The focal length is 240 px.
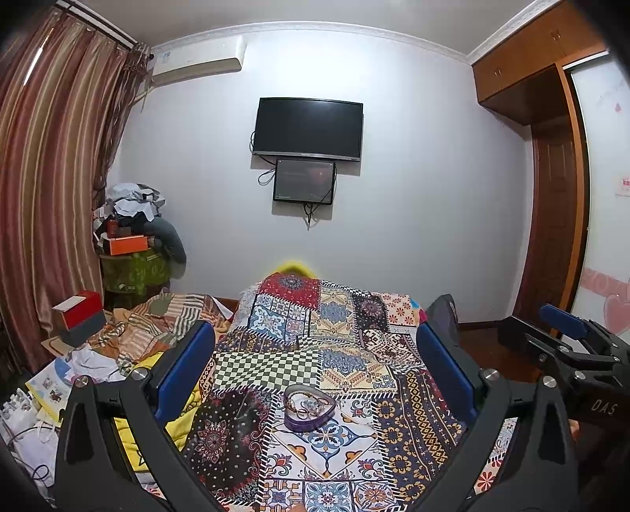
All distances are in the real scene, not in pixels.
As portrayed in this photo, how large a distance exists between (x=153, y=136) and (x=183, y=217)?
0.792 meters

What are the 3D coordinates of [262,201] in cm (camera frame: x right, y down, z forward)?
(-37.3, -36.5, 164.2)

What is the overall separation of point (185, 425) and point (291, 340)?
44.7 cm

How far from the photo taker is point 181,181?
159.9 centimetres

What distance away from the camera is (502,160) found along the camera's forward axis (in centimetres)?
154.4

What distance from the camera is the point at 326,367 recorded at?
0.506m

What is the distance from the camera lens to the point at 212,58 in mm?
1274

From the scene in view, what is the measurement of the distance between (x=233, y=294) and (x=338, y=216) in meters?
0.986

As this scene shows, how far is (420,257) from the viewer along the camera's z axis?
1.716 metres

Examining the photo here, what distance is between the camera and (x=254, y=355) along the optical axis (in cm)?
54.8

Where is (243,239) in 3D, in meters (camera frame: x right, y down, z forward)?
(-0.521, -0.106, 1.695)

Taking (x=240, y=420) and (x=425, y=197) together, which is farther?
(x=425, y=197)

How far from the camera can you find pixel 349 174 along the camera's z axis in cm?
160.1

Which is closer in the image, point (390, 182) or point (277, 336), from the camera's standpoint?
point (277, 336)

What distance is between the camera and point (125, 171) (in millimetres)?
1559

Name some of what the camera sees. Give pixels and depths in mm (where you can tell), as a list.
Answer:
- purple heart-shaped box [309, 409]: 376 mm
- TV [309, 129]: 1469 mm
- red-and-black box [80, 316]
- patterned patchwork cloth [347, 370]: 502 mm
- cluttered stand [134, 252]: 1254 mm

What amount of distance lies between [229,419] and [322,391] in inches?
8.00

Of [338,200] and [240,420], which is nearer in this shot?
[240,420]
